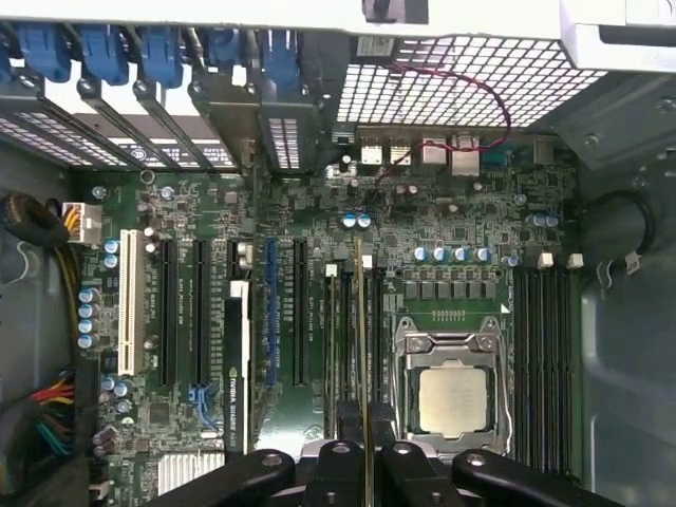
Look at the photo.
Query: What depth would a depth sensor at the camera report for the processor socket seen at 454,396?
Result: 26.3 cm
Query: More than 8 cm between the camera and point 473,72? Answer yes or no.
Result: yes
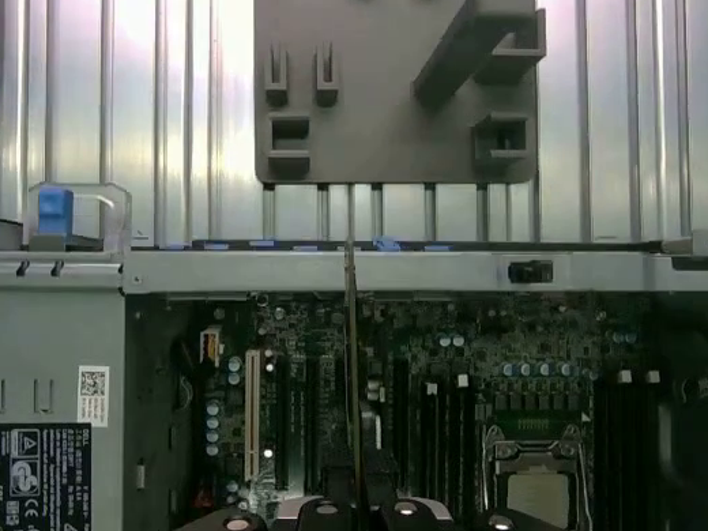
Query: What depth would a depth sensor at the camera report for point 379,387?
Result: 37.6 cm
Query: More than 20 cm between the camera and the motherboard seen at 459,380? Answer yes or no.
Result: yes
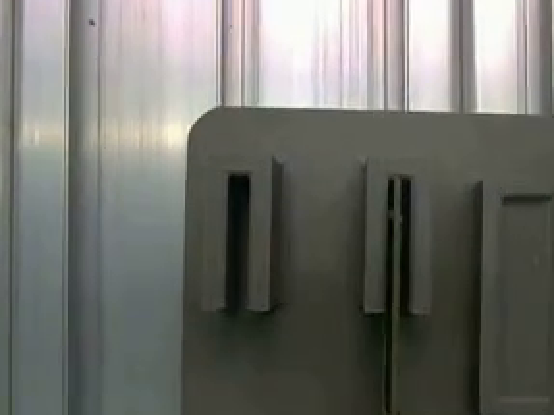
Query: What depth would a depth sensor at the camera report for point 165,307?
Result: 20.3 cm
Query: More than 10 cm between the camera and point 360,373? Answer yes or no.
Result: yes
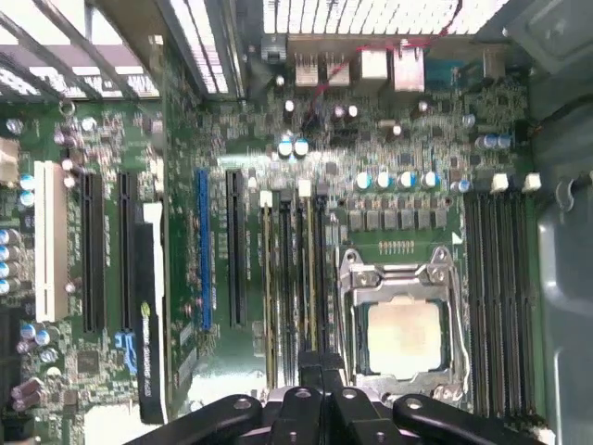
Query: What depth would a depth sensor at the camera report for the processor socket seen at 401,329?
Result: 21.4 cm
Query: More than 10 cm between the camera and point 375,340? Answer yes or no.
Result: yes
